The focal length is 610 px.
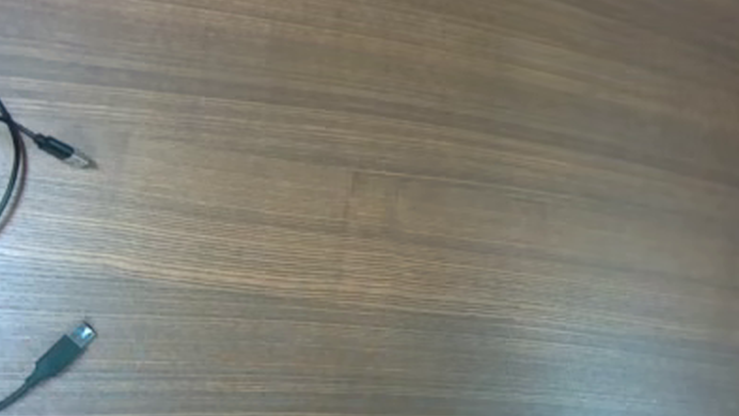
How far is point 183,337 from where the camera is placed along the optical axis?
1.392 ft

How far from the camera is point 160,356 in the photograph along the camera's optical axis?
41.8 centimetres

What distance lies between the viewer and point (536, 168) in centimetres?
52.1

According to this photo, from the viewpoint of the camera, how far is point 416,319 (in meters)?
0.470

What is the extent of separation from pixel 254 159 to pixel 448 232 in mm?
161

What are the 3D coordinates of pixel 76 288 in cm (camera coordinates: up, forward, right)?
(-5.5, 41.3, -19.8)

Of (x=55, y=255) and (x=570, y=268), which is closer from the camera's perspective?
(x=55, y=255)

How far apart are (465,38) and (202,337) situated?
0.322 meters

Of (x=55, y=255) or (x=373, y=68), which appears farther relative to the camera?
(x=373, y=68)

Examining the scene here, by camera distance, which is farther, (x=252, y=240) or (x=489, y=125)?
(x=489, y=125)

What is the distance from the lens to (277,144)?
1.532 feet

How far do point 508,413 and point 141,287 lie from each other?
295mm

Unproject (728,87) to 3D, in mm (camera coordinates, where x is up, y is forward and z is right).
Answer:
(117, 593, 351)

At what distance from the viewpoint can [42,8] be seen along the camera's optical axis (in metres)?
0.441

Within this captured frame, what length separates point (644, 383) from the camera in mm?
513

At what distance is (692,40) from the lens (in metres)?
0.592

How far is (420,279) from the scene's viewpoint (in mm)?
476

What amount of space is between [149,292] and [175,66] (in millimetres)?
165

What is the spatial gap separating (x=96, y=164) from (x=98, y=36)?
0.093 m

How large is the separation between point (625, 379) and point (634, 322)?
5.0 centimetres

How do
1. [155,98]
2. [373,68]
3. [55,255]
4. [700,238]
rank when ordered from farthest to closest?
1. [700,238]
2. [373,68]
3. [155,98]
4. [55,255]

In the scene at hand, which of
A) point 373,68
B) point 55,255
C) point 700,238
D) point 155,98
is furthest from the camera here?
point 700,238

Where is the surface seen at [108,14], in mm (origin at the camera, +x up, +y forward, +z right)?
(138, 452, -187)
